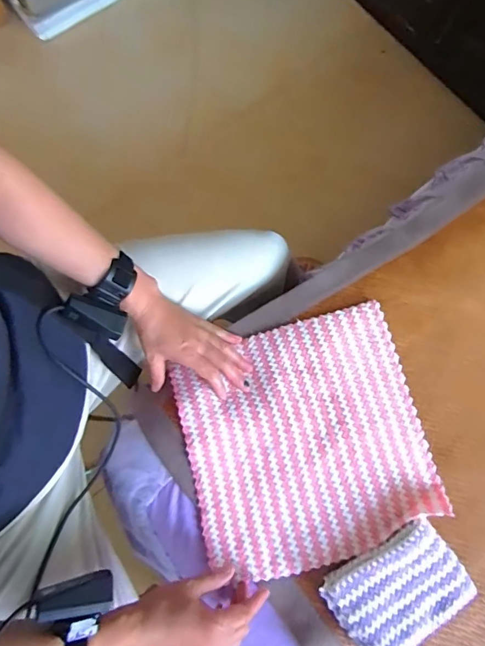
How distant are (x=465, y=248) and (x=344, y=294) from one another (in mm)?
188

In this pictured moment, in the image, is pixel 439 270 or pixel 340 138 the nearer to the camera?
pixel 439 270

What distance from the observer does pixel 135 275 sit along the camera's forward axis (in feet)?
1.705

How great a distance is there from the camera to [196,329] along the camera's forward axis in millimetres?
569

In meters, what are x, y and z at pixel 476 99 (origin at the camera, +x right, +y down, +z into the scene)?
(0.690, -0.662, 1.314)

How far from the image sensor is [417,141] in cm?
124.4

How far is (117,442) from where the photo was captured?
0.581m

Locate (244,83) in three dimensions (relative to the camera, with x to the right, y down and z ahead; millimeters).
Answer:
(5, -757, 1359)

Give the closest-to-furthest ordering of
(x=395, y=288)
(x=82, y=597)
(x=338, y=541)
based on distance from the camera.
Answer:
(x=82, y=597)
(x=338, y=541)
(x=395, y=288)

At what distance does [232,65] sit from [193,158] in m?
0.336

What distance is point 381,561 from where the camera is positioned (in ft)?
1.668

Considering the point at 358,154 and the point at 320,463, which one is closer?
the point at 320,463

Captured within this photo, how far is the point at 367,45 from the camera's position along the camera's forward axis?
4.294 feet

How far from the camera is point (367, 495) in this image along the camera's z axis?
551 millimetres

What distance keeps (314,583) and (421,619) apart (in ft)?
0.386

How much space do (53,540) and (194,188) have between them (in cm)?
100.4

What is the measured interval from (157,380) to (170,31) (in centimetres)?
131.8

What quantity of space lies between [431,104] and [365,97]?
0.184 meters

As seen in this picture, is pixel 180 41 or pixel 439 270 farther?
pixel 180 41

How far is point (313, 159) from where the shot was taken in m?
1.279

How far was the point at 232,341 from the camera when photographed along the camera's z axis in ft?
1.977

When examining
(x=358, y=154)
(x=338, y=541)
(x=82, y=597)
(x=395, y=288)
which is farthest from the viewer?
(x=358, y=154)

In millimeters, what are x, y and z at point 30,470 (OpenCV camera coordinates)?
(-222, 154, 450)
